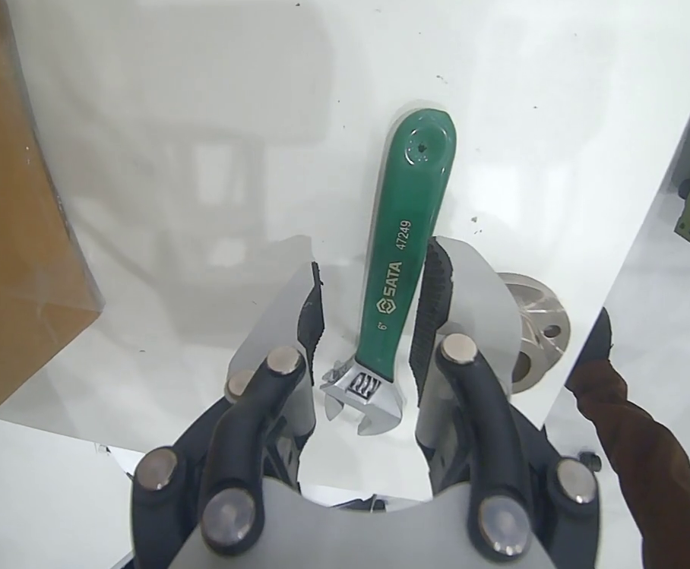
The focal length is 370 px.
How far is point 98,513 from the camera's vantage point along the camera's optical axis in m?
1.710

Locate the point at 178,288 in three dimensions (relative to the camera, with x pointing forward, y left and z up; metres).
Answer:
(0.172, 0.077, -0.002)

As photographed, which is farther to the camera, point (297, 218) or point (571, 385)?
point (571, 385)

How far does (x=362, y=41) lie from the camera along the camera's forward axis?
105mm

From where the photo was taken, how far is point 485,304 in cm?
9.7

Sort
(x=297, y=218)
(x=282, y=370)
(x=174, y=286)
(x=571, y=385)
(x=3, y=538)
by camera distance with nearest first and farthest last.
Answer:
1. (x=282, y=370)
2. (x=297, y=218)
3. (x=174, y=286)
4. (x=571, y=385)
5. (x=3, y=538)

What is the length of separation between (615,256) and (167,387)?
229 mm

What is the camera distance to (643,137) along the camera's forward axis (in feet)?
0.335

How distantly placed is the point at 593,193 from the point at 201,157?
139mm

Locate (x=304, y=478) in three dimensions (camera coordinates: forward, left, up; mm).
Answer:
(238, 27, -124)

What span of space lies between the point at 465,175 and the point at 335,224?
2.00 inches

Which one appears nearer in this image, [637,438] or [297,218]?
[297,218]

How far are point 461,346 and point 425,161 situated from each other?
0.197ft

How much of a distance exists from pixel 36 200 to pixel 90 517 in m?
2.218

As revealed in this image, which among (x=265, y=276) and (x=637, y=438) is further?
(x=637, y=438)

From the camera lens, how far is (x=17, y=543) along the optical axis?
6.699ft

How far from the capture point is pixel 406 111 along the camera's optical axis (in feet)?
0.371

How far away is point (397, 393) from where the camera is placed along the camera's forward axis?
173 millimetres

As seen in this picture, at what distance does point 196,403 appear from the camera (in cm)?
21.7

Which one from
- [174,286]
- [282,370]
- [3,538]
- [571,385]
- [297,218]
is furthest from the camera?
[3,538]

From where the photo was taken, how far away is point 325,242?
0.475 ft

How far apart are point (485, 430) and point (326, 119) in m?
0.103

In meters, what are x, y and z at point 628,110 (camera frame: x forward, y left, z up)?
(0.099, -0.086, 0.053)
